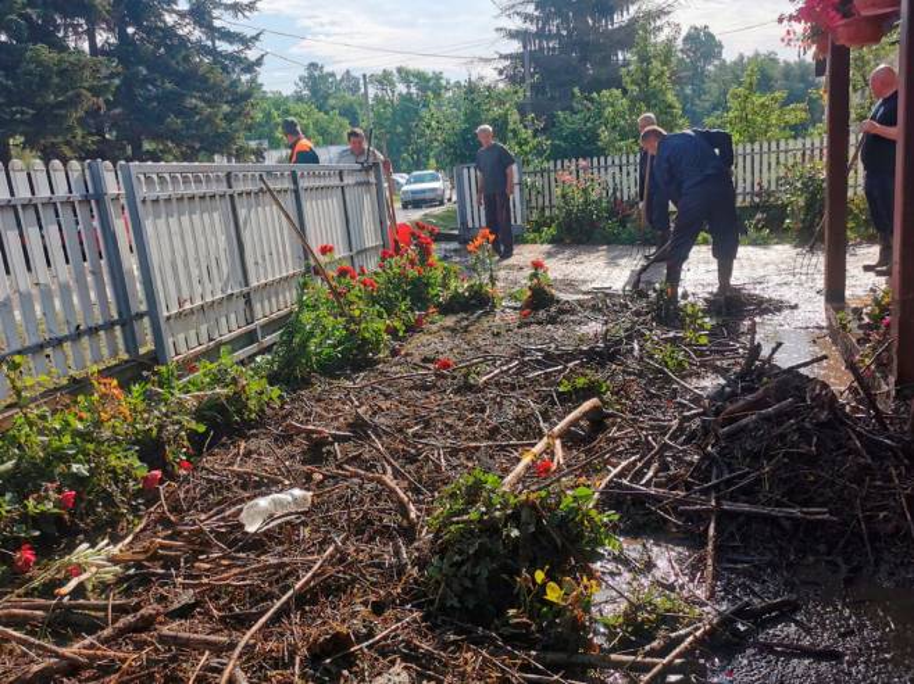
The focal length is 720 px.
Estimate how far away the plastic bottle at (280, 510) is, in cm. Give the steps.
Opposite edges: (239, 522), (312, 493)
True size ≈ 38.3 cm
Apparent size = √((312 - 239)² + (522 - 493)²) = 79 px
Distance = focal length × true size / apparent size = 720 × 38.3 / 79 = 349.1 cm
